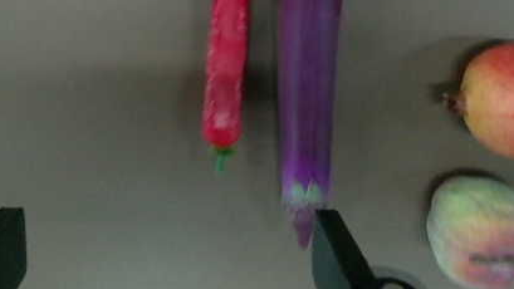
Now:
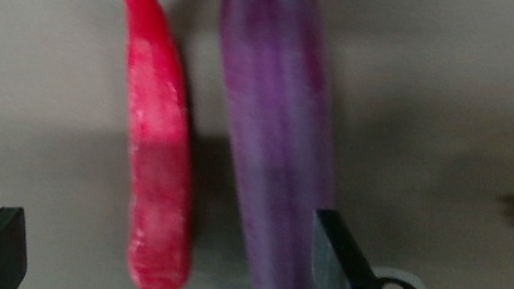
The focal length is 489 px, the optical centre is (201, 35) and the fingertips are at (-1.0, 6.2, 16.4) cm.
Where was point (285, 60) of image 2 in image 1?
out of view
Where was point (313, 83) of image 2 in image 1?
[336, 10]
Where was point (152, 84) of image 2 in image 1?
[232, 9]
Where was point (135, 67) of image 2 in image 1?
out of view
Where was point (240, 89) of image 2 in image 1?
[295, 12]
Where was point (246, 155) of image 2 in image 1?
[291, 52]
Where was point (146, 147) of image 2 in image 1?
[220, 50]
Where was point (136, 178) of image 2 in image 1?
[211, 69]
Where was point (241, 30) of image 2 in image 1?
out of view
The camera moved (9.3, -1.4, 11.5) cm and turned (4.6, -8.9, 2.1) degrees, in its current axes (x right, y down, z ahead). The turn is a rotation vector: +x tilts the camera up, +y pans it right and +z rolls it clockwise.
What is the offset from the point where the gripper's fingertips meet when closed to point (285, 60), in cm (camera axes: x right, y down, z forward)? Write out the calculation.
Match in image 1: out of view, so can't triangulate
Estimated depth ≈ 17.5 cm
Right of the camera = (x - centre x) * depth / focal length = (285 - 201) * 17.5 / 489 = 3.0 cm
Down from the camera = (y - centre y) * depth / focal length = (60 - 35) * 17.5 / 489 = 0.9 cm
Offset = (right, down, depth) - fingertips = (3.0, 0.9, 17.5) - (-1.0, 6.2, 16.4) = (4.0, -5.3, 1.1) cm
Between the fingers? no
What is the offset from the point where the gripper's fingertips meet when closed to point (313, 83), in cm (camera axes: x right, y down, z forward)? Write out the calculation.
Match in image 1: (336, 10)
Lens distortion: small
With the camera's turn undone = (336, 10) rotated by (-4.6, 8.9, -2.1) degrees = (422, 42)
Disparity in x = 422 - 313 = 109 px
Pixels from centre = 422 - 201 = 221 px
Depth = (focal length * move right - pixels from centre * move ahead) / disparity = (489 * 9.3 - 221 * 11.5) / 109 = (4547.7 - 2541.5) / 109 = 2006.2 / 109 = 18.4 cm
Right of the camera = (x - centre x) * depth / focal length = (313 - 201) * 18.4 / 489 = 4.2 cm
Down from the camera = (y - centre y) * depth / focal length = (83 - 35) * 18.4 / 489 = 1.8 cm
Offset = (right, down, depth) - fingertips = (4.2, 1.8, 18.4) - (-1.0, 6.2, 16.4) = (5.2, -4.4, 2.0) cm
Between the fingers? no
